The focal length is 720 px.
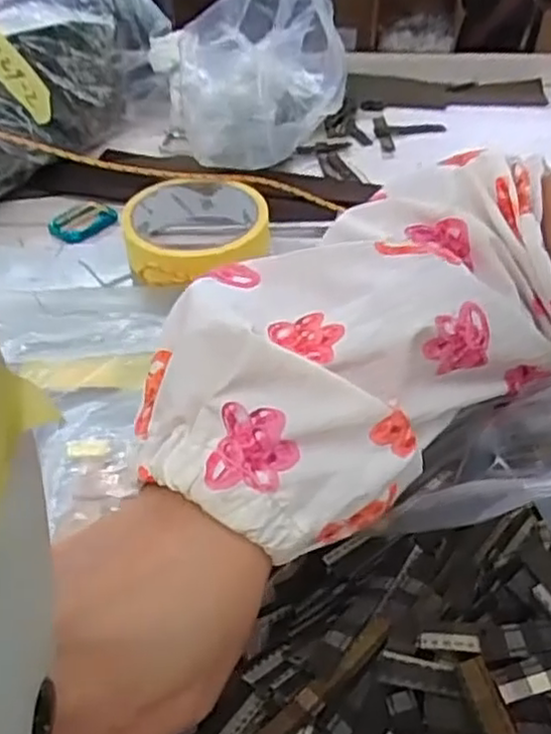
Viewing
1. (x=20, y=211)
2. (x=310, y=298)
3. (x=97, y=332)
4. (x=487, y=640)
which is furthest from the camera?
(x=20, y=211)

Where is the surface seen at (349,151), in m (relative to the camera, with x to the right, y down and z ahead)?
(0.058, -0.167, 0.590)

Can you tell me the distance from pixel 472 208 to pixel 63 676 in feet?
0.718

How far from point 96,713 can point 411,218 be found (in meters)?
0.219

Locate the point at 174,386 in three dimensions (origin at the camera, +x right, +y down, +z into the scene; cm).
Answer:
(-3.1, 0.6, 22.0)

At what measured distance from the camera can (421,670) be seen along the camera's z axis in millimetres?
209

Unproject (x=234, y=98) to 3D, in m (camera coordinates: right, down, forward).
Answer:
(-0.029, -0.185, 0.528)

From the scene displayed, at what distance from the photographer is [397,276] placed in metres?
0.242

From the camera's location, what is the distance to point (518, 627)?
204mm

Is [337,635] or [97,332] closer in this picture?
[337,635]

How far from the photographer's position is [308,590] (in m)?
0.253

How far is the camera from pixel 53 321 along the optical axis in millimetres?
412

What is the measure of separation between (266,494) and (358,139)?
0.461m

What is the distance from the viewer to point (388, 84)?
670mm

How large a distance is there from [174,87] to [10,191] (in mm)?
145

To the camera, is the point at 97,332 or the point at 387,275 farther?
the point at 97,332

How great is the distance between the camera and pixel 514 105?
647 mm

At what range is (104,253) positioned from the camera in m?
0.476

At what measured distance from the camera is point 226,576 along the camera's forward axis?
20.3 cm

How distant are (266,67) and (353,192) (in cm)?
10.6

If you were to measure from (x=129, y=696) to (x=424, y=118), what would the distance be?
22.18 inches

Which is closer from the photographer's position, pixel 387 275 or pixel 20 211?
pixel 387 275

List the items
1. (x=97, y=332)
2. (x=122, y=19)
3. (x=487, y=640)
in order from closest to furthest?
(x=487, y=640), (x=97, y=332), (x=122, y=19)
